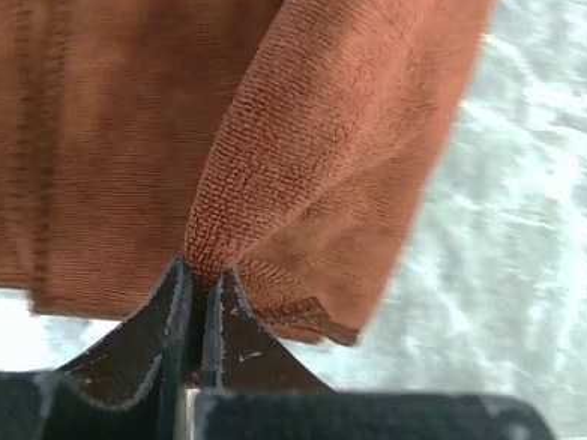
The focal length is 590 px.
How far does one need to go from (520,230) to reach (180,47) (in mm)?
166

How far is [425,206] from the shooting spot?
0.250 m

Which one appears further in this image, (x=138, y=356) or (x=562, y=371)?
(x=562, y=371)

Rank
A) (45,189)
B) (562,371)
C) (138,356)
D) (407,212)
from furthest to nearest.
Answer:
1. (562,371)
2. (407,212)
3. (45,189)
4. (138,356)

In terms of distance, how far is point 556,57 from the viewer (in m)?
0.260

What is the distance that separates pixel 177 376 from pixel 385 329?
182mm

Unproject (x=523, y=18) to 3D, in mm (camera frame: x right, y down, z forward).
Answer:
(95, -84, 252)

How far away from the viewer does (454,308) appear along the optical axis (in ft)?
0.861

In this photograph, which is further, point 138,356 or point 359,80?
point 359,80

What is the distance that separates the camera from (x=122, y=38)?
0.194 metres

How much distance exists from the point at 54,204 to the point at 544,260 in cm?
21.0

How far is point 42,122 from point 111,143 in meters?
0.024

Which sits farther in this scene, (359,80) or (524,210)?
(524,210)

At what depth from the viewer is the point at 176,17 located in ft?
0.652

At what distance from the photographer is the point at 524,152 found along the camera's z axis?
0.860ft

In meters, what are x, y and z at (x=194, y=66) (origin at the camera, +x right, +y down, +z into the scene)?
(-0.035, -0.054, 0.203)

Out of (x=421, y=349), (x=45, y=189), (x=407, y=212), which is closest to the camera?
(x=45, y=189)

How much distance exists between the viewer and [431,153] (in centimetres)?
22.1

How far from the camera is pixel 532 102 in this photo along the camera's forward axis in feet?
0.853

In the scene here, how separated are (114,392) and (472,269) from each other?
0.216 metres

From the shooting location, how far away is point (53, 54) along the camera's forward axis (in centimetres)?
18.7

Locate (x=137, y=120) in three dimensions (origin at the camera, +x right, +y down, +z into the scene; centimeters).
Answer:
(-5.4, -3.4, 19.9)

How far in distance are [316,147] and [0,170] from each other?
0.373 ft
